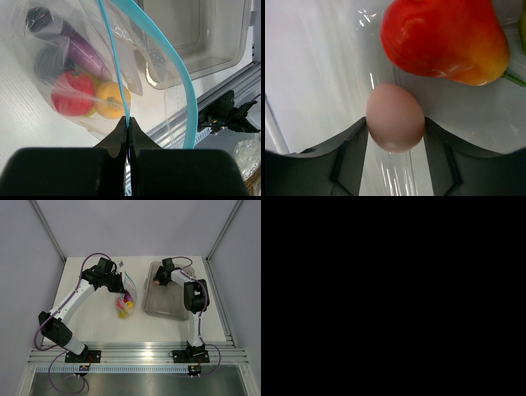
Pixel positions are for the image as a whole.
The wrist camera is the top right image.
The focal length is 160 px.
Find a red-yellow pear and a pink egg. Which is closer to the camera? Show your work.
Red-yellow pear: pixel (444, 39), depth ≈ 7.0 cm
Pink egg: pixel (395, 117), depth ≈ 12.3 cm
Depths: 7.0 < 12.3
Closer: red-yellow pear
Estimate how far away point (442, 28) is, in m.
0.068
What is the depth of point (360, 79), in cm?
16.6
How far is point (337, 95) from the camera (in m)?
0.188
